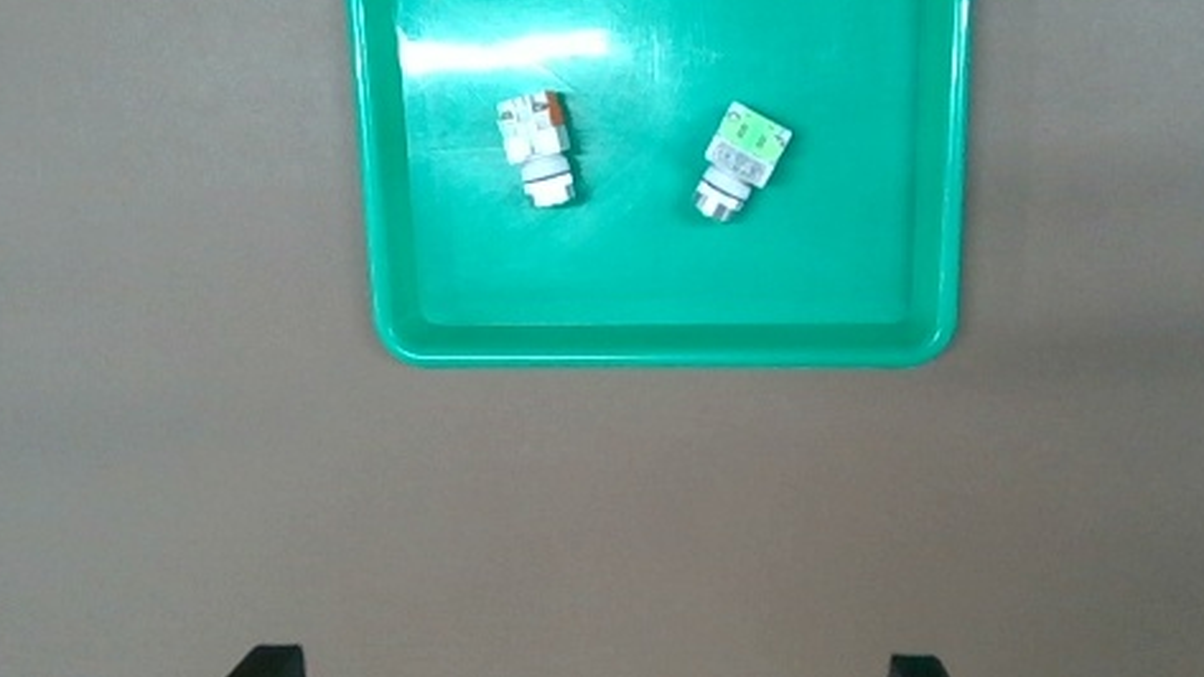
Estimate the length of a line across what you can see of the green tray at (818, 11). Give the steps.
Actual size ≈ 33.6 cm
Edges: (360, 131), (963, 131)
Size in pixels = 963 − 360 = 603 px
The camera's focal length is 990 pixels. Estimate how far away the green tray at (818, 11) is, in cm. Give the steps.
Distance = focal length × actual size / size in pixels = 990 × 33.6 / 603 = 55.2 cm
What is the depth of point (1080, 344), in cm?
58.1
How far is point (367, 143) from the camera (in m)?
0.561
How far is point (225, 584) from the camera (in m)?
0.659
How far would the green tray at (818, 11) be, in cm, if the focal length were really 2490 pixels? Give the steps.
Distance = focal length × actual size / size in pixels = 2490 × 33.6 / 603 = 138.7 cm
